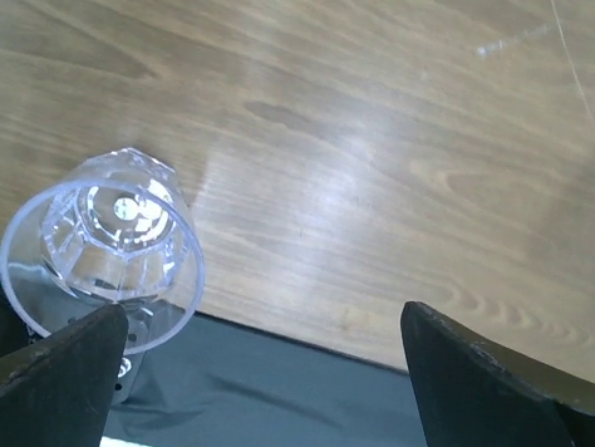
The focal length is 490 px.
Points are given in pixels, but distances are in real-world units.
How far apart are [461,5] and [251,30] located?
11.7 centimetres

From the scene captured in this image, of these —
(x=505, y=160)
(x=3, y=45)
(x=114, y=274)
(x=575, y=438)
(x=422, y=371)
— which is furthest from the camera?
(x=505, y=160)

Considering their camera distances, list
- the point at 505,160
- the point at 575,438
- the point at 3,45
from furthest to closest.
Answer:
the point at 505,160
the point at 3,45
the point at 575,438

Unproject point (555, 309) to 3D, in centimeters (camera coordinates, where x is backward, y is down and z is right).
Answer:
(-38.0, 6.6, 19.6)

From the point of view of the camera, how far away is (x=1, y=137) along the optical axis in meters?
0.257

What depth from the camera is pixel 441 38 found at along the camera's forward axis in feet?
0.942

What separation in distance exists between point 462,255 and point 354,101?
135mm

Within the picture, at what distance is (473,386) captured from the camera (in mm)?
99

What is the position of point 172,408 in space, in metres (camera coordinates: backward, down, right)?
(-0.342, 0.134, -0.091)

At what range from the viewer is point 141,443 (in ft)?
1.144

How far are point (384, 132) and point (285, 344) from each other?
158 millimetres

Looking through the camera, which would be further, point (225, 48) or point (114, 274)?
point (114, 274)

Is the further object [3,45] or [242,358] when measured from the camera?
[242,358]

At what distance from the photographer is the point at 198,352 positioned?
330 millimetres

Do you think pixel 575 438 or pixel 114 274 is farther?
pixel 114 274

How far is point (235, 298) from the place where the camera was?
1.055ft

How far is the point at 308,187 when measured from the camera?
30.4 centimetres

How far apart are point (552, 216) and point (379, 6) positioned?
188 mm

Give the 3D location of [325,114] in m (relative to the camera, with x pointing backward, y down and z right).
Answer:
(-0.289, -0.062, 0.016)

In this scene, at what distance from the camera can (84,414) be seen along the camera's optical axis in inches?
4.42

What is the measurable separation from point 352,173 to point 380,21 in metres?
0.085

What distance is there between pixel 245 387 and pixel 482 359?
0.278m

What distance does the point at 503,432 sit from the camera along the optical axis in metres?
0.086
